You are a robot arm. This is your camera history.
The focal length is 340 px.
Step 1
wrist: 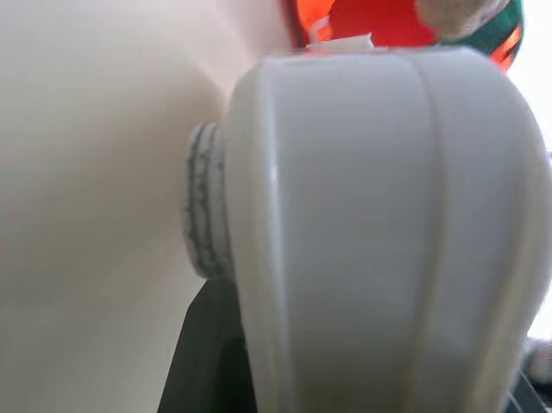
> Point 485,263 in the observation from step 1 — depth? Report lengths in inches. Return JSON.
{"value_in": 2.0}
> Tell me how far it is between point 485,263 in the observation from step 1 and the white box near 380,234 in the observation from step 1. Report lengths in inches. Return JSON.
{"value_in": 0.7}
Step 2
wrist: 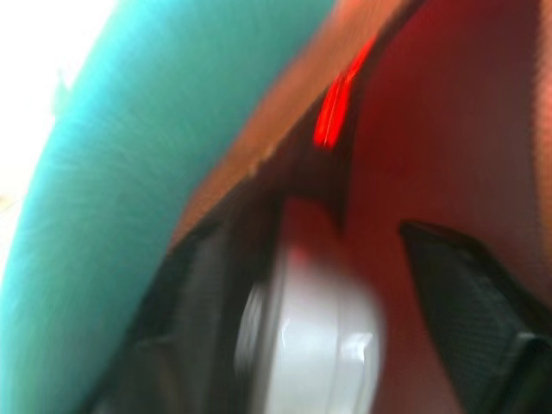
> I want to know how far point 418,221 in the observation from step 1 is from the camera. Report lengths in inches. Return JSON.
{"value_in": 1.9}
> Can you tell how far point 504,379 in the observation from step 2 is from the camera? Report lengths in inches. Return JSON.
{"value_in": 2.4}
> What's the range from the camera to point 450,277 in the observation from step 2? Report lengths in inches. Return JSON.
{"value_in": 3.0}
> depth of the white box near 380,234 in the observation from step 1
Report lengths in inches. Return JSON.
{"value_in": 1.9}
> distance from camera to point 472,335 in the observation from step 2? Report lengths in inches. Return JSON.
{"value_in": 2.7}
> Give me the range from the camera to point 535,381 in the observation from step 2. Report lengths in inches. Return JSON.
{"value_in": 2.3}
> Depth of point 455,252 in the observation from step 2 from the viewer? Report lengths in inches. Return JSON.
{"value_in": 2.9}
